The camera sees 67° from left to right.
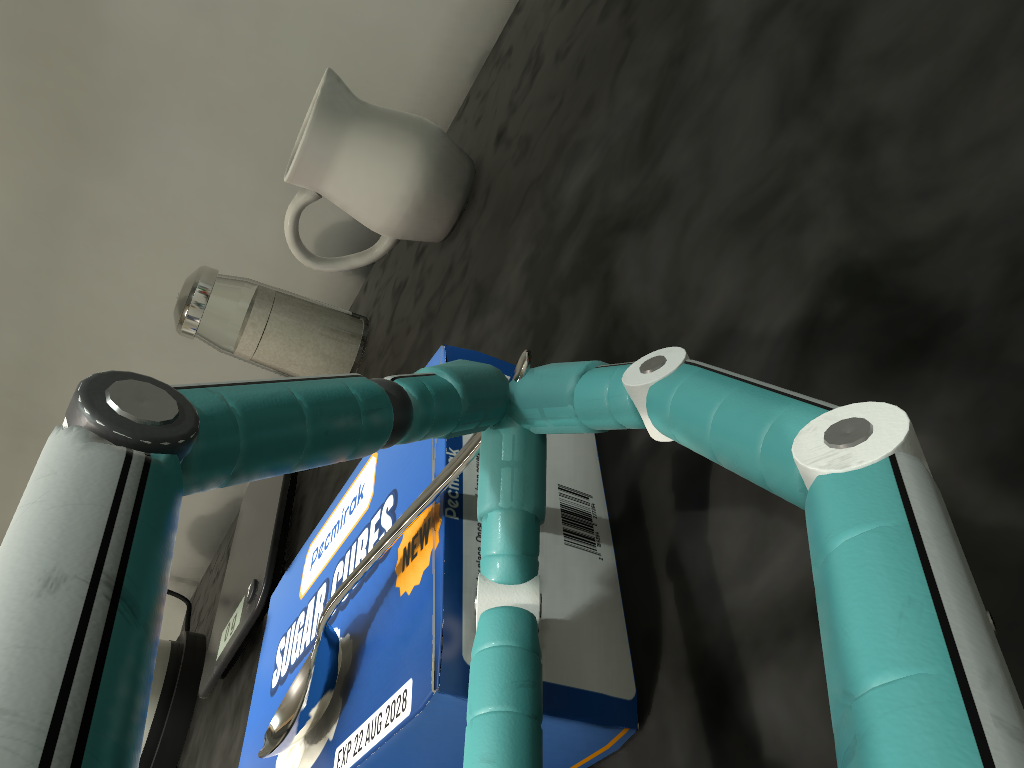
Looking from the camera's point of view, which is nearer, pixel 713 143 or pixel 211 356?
pixel 713 143

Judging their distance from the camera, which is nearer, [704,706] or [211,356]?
[704,706]

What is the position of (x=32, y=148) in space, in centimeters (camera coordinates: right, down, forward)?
(-36.0, -17.7, 57.9)

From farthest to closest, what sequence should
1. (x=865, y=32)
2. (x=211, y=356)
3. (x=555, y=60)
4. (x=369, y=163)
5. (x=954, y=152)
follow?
(x=211, y=356) > (x=369, y=163) > (x=555, y=60) > (x=865, y=32) > (x=954, y=152)

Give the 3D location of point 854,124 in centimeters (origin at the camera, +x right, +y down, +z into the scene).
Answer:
(8.1, -6.2, 18.3)

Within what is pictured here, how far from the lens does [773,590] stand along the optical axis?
0.158 meters

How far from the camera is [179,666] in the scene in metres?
0.749

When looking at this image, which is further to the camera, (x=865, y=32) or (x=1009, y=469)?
(x=865, y=32)

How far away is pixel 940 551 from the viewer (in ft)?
0.241

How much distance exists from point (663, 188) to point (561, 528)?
0.397 feet

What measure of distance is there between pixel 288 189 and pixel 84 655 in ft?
1.961

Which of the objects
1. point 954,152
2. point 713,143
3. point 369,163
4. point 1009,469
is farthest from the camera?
point 369,163

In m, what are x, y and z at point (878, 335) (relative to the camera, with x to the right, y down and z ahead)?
(0.074, -0.010, 0.156)

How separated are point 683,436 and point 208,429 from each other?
2.86 inches

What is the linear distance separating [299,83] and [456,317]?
0.263 m

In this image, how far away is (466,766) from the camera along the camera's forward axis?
0.447 ft

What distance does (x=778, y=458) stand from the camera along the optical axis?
0.102 meters

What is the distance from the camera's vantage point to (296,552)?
1.844 ft

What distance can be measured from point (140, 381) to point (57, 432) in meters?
0.011

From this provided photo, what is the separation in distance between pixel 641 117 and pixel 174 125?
42.2 cm

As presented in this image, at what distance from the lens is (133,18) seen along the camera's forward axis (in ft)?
1.698

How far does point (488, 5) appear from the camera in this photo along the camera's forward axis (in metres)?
0.523

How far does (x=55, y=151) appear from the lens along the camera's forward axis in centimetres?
58.2
